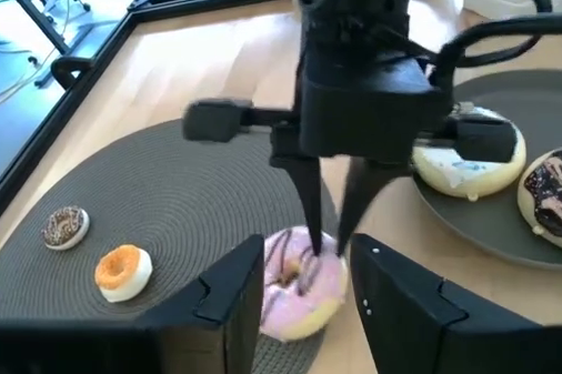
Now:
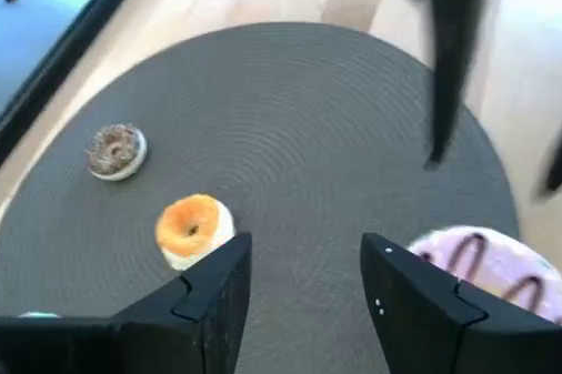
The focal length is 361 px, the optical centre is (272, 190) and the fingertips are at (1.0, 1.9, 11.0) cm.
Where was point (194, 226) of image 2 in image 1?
[121, 267]
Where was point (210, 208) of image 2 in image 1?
[133, 252]
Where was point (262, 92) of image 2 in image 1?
[174, 169]
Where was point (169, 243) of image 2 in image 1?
[104, 282]
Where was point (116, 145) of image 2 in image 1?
[64, 223]
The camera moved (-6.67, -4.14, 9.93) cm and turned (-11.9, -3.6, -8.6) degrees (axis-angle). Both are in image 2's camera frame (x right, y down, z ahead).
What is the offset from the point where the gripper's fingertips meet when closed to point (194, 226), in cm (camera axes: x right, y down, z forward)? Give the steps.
Same point in image 1: (121, 267)
Lens distortion: small
Corrected for the turn = (121, 267) rotated by (11.9, 3.6, 8.6) degrees = (145, 170)
Shift in y = 170 - 226 = -56 px
Pixels from centre = 170 - 190 = -20 px
Depth = (focal length * move down - pixels from centre * move ahead) / shift = (361 * (-4.14) - (-20) * 9.93) / (-56) = (-1494.54 - (-198.6)) / (-56) = -1295.94 / (-56) = 23.1 cm
Right of the camera = (x - centre x) * depth / focal length = (194 - 272) * 23.1 / 361 = -5.0 cm
Down from the camera = (y - centre y) * depth / focal length = (226 - 190) * 23.1 / 361 = 2.3 cm
From the fingertips = (right, down, depth) - fingertips = (-5.0, 2.3, 23.1) - (1.0, 1.9, 11.0) = (-6.0, 0.4, 12.1) cm
Is that point where the fingertips would close? no
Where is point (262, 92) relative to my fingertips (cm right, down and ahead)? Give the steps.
Same point in image 1: (174, 169)
Lens distortion: small
Corrected for the turn = (174, 169) rotated by (11.9, 3.6, 8.6) degrees = (205, 80)
Shift in x = 205 - 262 = -57 px
Pixels from centre = 205 - 272 = -67 px
Depth = (focal length * move right - pixels from centre * move ahead) / shift = (361 * (-6.67) - (-67) * 9.93) / (-57) = (-2407.87 - (-665.31)) / (-57) = -1742.56 / (-57) = 30.6 cm
Right of the camera = (x - centre x) * depth / focal length = (262 - 272) * 30.6 / 361 = -0.8 cm
Down from the camera = (y - centre y) * depth / focal length = (92 - 190) * 30.6 / 361 = -8.3 cm
From the fingertips = (right, down, depth) - fingertips = (-0.8, -8.3, 30.6) - (1.0, 1.9, 11.0) = (-1.8, -10.2, 19.6) cm
Is that point where the fingertips would close? no
